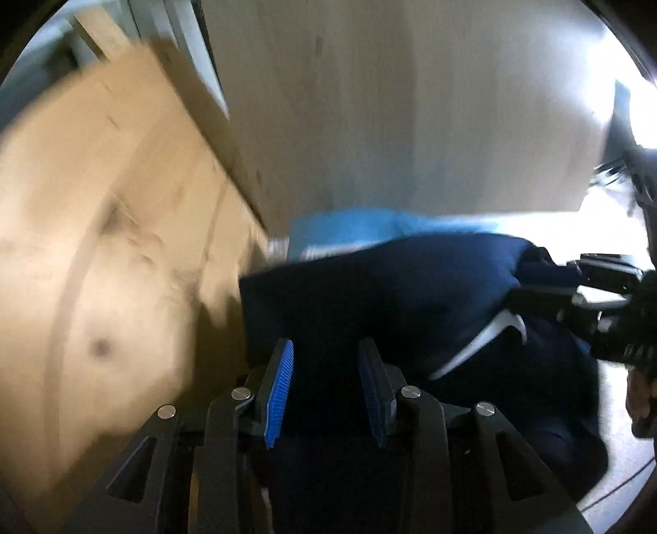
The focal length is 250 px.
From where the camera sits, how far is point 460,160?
160mm

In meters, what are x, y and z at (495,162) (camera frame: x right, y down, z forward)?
(0.140, -0.096, 0.157)

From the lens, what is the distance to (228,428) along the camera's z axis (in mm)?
59

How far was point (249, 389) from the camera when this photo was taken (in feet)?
0.266

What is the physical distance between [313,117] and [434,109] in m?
0.081

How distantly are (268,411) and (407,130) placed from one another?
176 millimetres

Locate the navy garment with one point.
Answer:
(369,296)

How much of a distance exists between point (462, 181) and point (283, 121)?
14.7 cm

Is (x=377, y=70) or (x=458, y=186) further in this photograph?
(x=458, y=186)

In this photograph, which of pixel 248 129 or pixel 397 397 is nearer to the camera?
pixel 397 397

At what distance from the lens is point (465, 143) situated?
0.148 meters

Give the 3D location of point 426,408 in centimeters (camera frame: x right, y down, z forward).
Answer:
(3.1, 4.0, 6.7)

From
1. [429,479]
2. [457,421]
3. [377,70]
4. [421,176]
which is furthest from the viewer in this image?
[421,176]

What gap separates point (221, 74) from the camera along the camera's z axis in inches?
4.01

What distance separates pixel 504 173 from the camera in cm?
16.4

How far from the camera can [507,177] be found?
16.7cm

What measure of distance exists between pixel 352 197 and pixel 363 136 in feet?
0.177

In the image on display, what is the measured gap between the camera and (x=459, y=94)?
0.381 ft
